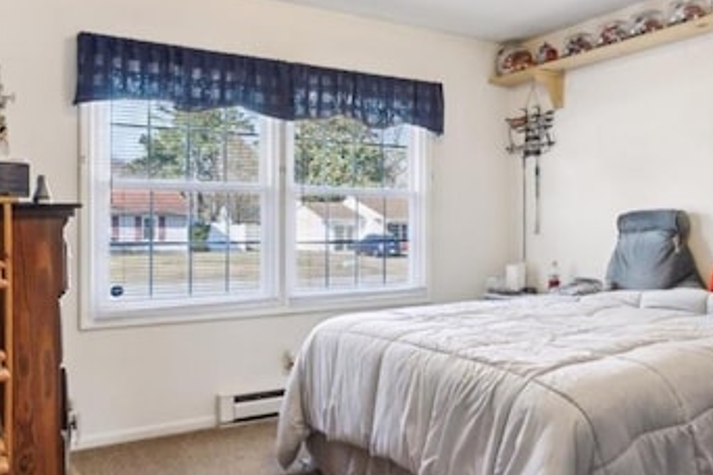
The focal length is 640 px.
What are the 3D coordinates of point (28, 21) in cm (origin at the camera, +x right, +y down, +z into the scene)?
(-165, -109, 327)

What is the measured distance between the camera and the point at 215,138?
151 inches

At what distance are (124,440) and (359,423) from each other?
1.64 metres

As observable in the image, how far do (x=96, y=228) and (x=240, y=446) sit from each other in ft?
4.58

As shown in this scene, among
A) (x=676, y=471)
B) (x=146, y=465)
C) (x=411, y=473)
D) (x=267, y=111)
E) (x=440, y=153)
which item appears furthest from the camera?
(x=440, y=153)

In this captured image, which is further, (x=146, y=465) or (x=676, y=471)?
(x=146, y=465)

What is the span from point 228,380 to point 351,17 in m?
2.45

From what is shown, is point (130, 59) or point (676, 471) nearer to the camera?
point (676, 471)

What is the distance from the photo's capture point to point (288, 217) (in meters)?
4.02

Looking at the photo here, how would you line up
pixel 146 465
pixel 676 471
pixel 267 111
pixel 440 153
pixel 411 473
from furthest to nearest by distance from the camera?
pixel 440 153, pixel 267 111, pixel 146 465, pixel 411 473, pixel 676 471

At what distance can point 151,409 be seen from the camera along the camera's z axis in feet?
11.7

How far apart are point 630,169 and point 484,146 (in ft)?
3.73

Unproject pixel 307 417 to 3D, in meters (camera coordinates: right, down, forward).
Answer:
(-0.22, 0.81, 2.86)

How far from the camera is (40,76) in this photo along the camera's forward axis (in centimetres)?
331

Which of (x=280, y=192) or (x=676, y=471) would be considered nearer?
(x=676, y=471)

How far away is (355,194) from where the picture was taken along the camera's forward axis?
14.2ft

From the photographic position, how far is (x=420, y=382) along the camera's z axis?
7.16 feet

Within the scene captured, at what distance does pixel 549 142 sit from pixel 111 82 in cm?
295

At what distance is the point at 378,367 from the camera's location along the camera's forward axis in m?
2.42

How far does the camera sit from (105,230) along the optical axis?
3.49 metres

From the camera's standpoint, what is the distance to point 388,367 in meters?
2.36

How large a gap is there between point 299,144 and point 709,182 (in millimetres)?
2466

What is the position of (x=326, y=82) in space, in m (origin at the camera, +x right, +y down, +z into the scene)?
(-0.19, -0.99, 4.06)
